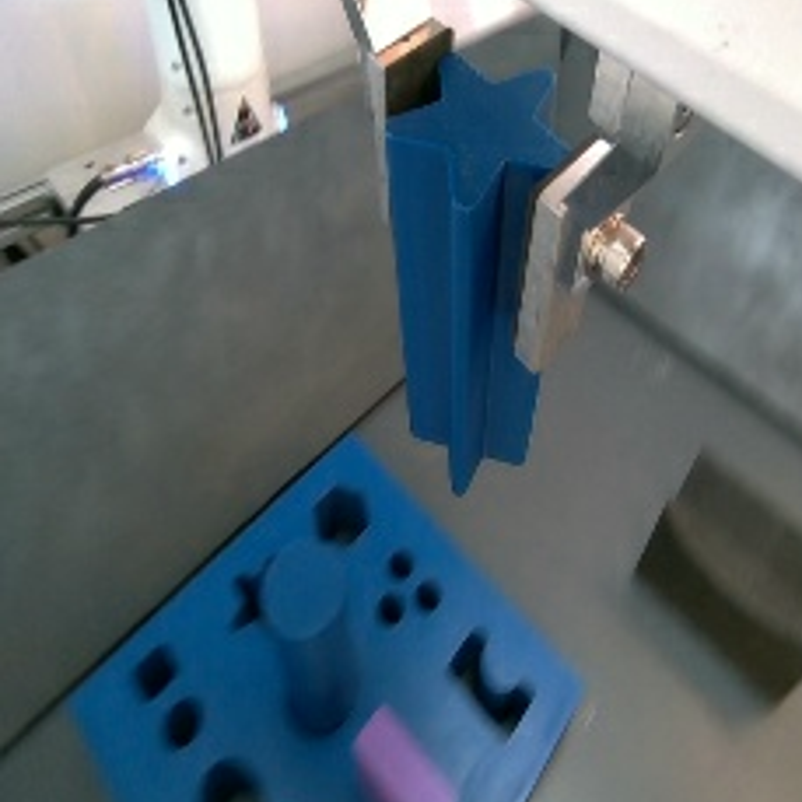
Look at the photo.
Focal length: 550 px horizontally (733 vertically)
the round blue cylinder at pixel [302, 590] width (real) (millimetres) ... 37
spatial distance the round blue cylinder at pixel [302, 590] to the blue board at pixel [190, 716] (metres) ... 0.145
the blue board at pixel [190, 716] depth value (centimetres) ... 34.7
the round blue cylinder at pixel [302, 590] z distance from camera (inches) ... 10.7
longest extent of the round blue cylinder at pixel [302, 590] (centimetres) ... 10.0
